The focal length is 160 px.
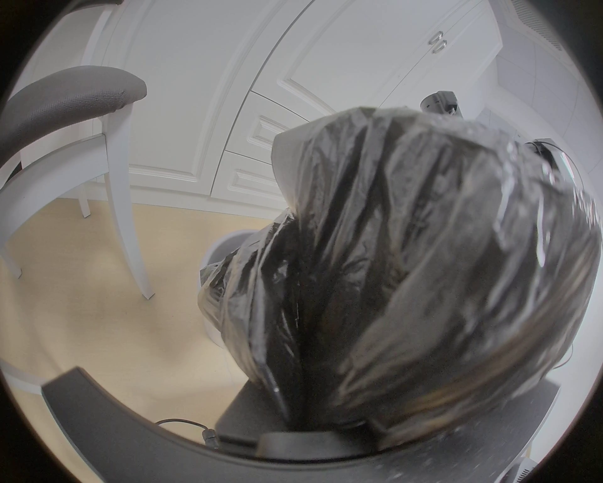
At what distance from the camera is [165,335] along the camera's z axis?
0.909ft

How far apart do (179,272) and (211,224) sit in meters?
0.225

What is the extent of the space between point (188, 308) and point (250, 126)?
1.711ft

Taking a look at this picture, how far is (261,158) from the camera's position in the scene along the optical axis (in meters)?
0.488

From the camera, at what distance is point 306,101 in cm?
37.9

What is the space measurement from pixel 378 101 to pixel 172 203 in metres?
0.823

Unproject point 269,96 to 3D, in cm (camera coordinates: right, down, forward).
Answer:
(-8.4, -38.8, 33.8)

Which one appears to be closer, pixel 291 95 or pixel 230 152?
pixel 291 95

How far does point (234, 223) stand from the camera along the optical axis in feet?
2.062

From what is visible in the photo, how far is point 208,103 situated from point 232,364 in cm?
65.2

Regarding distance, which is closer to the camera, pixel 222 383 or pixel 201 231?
pixel 222 383

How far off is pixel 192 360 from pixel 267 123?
645 mm

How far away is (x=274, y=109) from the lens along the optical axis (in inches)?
14.66

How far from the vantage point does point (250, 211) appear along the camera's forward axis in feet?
2.202

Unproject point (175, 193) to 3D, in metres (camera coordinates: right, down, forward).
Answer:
(-0.431, -0.167, 0.457)

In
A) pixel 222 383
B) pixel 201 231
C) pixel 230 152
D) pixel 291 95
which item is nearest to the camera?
pixel 222 383

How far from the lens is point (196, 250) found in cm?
46.6

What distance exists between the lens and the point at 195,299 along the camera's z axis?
376 millimetres

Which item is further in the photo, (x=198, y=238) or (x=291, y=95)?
(x=198, y=238)

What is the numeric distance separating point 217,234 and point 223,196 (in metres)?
0.139

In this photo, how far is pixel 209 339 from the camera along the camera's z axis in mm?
333

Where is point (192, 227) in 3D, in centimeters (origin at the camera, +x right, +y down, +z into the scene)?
(-38.1, -5.3, 50.6)

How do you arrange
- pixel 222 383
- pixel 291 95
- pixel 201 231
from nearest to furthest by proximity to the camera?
pixel 222 383 → pixel 291 95 → pixel 201 231
